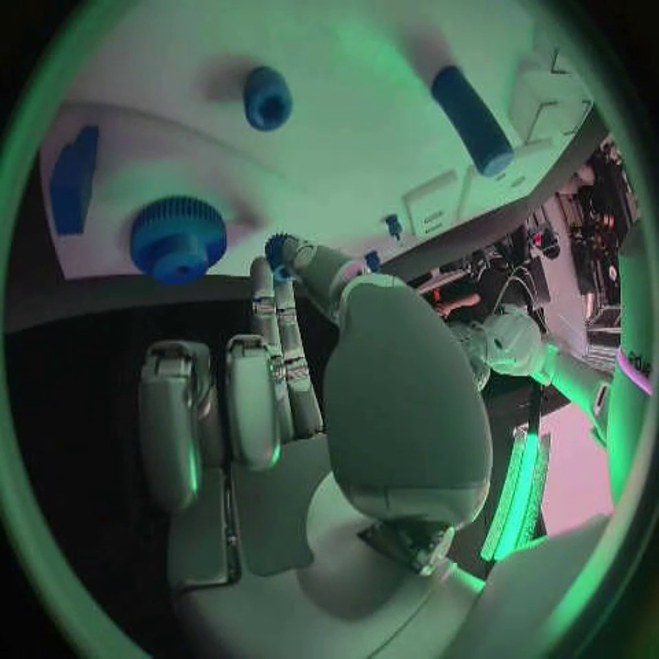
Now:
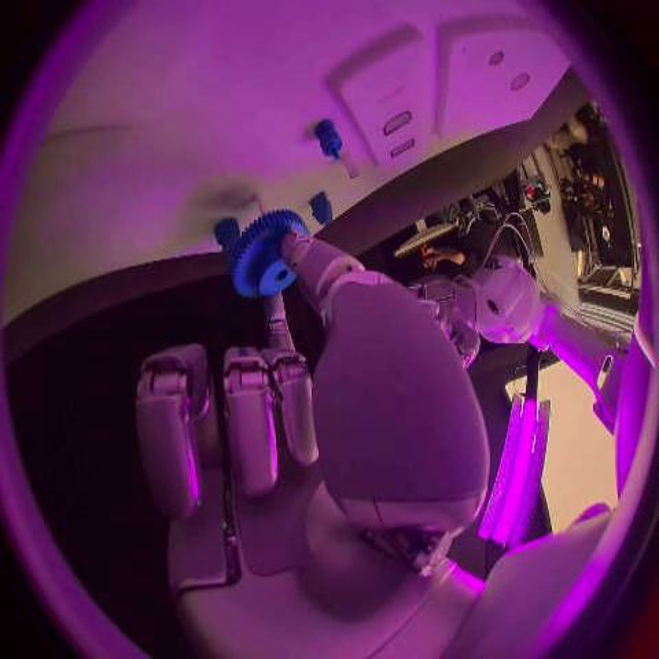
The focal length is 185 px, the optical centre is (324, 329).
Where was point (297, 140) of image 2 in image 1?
[375, 223]
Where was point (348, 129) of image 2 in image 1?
[404, 219]
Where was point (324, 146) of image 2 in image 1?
[391, 231]
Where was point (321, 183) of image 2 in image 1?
[375, 245]
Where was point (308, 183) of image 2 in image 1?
[370, 245]
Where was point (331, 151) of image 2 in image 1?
[395, 235]
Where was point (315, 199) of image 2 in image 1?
[369, 255]
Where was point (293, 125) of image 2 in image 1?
[377, 216]
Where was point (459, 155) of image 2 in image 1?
[472, 224]
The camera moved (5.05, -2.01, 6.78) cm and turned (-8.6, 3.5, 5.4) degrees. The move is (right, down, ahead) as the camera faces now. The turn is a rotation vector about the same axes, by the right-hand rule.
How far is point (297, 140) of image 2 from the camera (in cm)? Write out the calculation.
Same point in image 1: (375, 223)
Lens distortion: too large to triangulate
Depth by eye ≈ 9.5 cm
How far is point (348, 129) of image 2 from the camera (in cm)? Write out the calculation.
Same point in image 1: (404, 219)
Lens distortion: too large to triangulate
Depth by eye ≈ 10.1 cm
